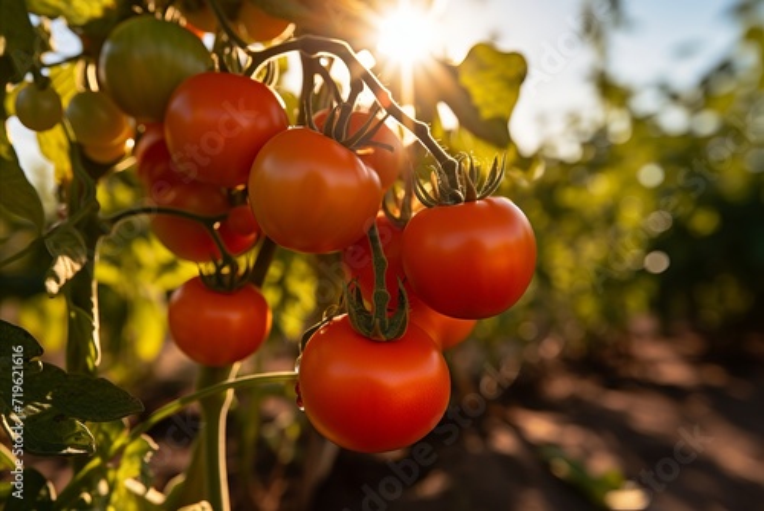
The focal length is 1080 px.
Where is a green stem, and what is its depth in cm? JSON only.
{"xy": [370, 83], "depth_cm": 47.8}
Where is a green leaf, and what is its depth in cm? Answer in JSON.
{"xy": [492, 83], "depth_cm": 59.3}
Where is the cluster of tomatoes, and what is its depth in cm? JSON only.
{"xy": [301, 208], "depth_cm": 46.8}
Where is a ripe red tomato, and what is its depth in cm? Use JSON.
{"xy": [372, 387], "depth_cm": 46.3}
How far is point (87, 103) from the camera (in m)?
0.579
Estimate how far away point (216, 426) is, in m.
0.617
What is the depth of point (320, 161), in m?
0.470
